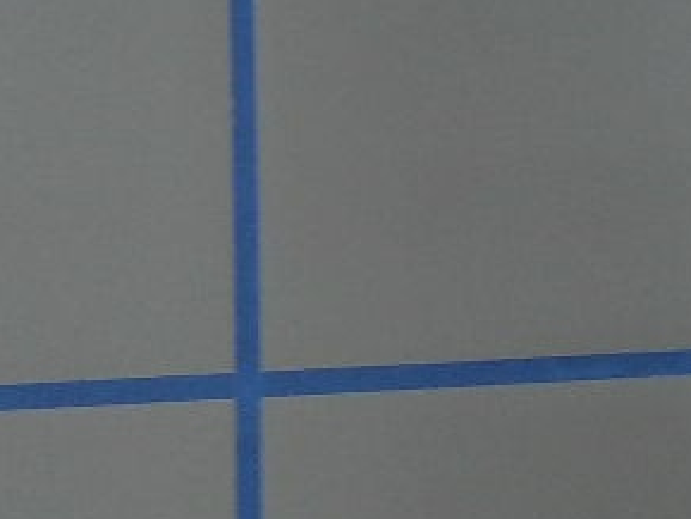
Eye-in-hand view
Question: Work out how far the point at (653, 424) is from the point at (598, 400).
(a) 15.7 cm
(b) 2.2 cm
(c) 8.2 cm
(d) 4.3 cm
Answer: b

Question: Would you say the point at (137, 82) lies more than 30 cm from where the camera is?
(a) No
(b) Yes
Answer: b

Question: From where this photo was taken, how far away is the point at (606, 206)?
(a) 87.6 cm
(b) 20.2 cm
(c) 42.1 cm
Answer: c

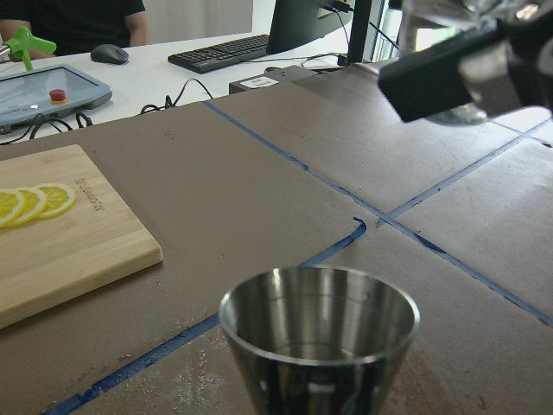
Question: Work out how far the point at (257, 237) is from the point at (325, 24).
(a) 75.2 cm
(b) 50.0 cm
Answer: a

Question: Would you say the point at (375, 253) lies more than 30 cm from where the camera is?
(a) Yes
(b) No
Answer: a

Question: From where this photo was taken, how far away is the point at (355, 281)?
(a) 14.2 cm
(b) 7.1 cm
(c) 3.5 cm
Answer: a

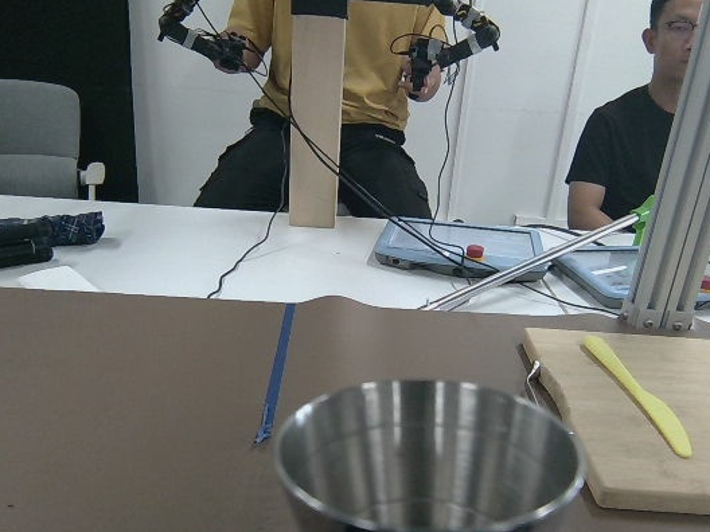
Question: Work out how far the point at (369, 130) is from the point at (370, 40).
(a) 22.0 cm
(b) 15.3 cm
Answer: a

Question: Would you say the point at (370, 40) lies more than 100 cm from where the camera is?
(a) No
(b) Yes
Answer: b

Question: From where this photo was taken, how far away is the point at (369, 130)?
(a) 522.2 cm
(b) 164.1 cm
(c) 292.8 cm
Answer: b

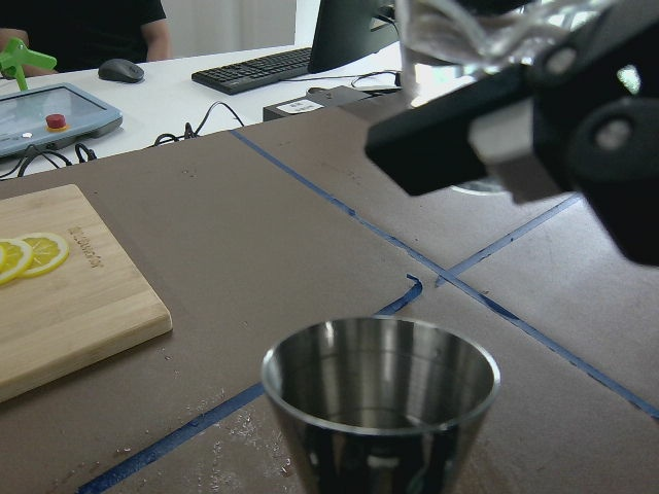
Question: Work out how far the point at (70, 235) is from the point at (538, 95).
(a) 43.9 cm
(b) 71.6 cm
Answer: a

Question: Would you say the point at (42, 435) lies more than 10 cm from where the camera is?
(a) Yes
(b) No
Answer: a

Question: From where this photo was taken, how far away is the point at (424, 73)?
(a) 10.8 cm
(b) 17.3 cm
Answer: a

